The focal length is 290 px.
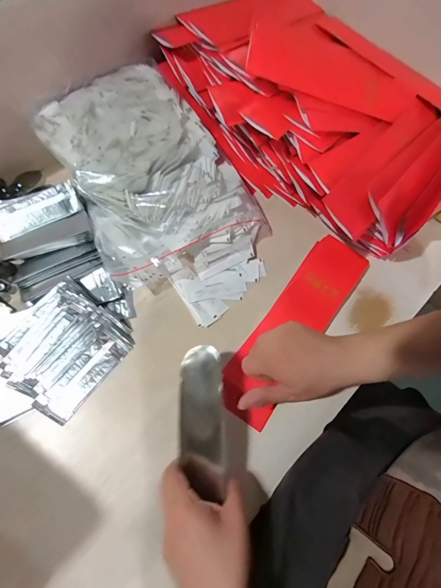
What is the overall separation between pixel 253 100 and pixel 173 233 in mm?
228

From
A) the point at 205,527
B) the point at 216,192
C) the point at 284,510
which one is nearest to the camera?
the point at 205,527

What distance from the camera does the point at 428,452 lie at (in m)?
0.222

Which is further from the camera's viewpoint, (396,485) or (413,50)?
(413,50)

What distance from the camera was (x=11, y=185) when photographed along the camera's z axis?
0.482 meters

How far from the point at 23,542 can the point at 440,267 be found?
2.209 ft

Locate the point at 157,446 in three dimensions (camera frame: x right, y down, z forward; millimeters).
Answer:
(-80, 193, 369)

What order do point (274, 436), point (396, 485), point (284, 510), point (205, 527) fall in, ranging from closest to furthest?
point (396, 485) < point (205, 527) < point (284, 510) < point (274, 436)

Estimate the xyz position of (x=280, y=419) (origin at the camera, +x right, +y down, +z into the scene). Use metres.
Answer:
(0.087, 0.182, 0.425)

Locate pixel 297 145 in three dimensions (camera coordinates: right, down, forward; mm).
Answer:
(112, -216, 426)

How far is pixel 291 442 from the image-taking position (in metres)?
0.411

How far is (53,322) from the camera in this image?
1.237 ft

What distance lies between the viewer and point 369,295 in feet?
1.494

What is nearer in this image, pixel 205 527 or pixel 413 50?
pixel 205 527

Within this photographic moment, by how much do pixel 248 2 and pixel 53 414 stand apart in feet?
2.464

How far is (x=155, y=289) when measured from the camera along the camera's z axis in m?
0.442

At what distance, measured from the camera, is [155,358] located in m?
0.424

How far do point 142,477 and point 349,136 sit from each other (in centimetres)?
54.5

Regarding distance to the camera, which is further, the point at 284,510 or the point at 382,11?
the point at 382,11

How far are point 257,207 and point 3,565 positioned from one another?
551mm

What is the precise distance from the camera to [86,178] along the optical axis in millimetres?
402

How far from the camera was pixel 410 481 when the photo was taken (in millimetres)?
215

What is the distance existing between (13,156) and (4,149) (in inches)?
0.53
